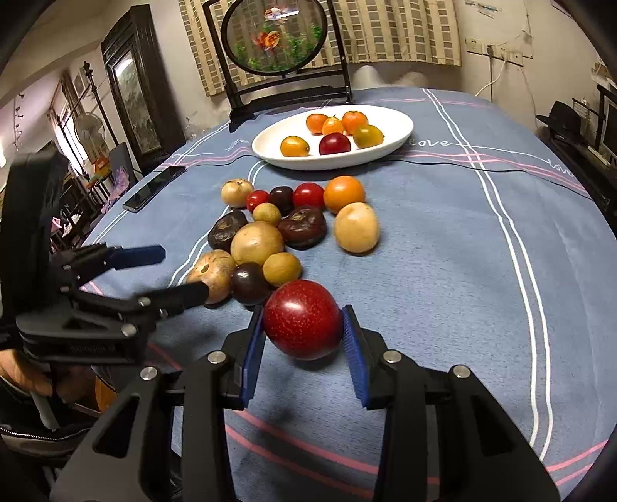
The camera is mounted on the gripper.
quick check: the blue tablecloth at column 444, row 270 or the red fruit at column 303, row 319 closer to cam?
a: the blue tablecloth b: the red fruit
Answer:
b
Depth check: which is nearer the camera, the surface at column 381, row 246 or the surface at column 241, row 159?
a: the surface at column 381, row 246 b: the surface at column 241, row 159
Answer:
a
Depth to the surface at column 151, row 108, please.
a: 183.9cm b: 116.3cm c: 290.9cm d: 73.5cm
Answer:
b
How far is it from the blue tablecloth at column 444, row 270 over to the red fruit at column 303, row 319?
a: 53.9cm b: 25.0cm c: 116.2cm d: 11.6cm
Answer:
d
